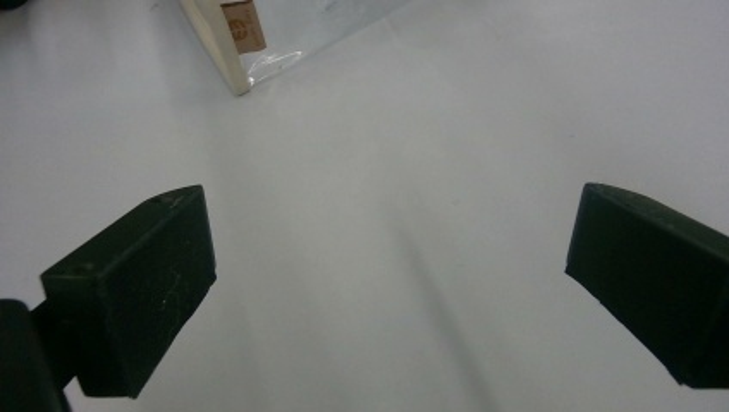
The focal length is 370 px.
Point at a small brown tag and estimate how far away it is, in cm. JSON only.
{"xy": [241, 16], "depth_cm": 20.1}
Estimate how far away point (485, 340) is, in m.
0.172
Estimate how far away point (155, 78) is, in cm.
25.7
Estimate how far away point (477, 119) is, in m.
0.221
